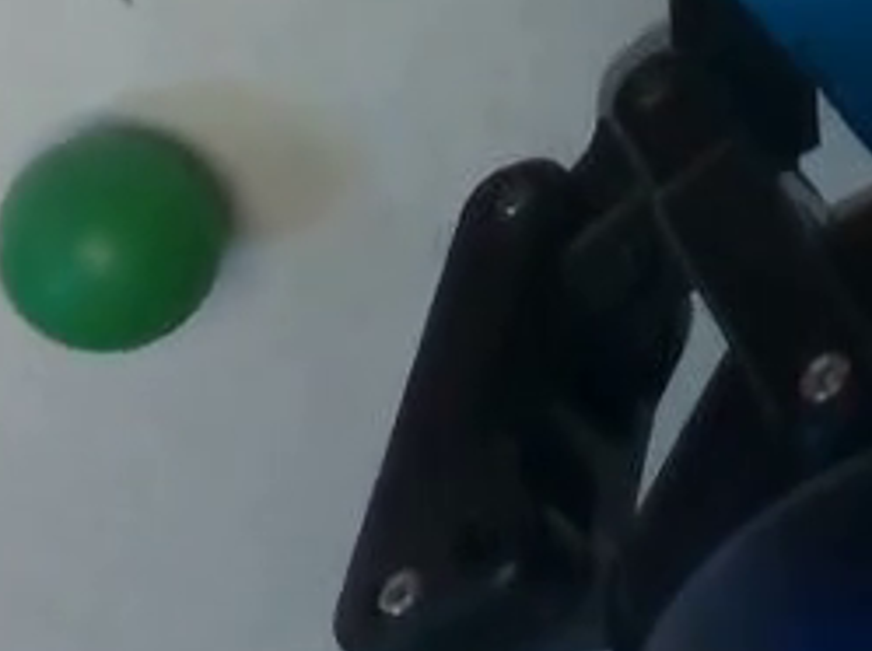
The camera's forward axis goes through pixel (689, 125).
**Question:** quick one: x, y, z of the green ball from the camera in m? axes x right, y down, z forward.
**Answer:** (-0.108, 0.018, 0.402)

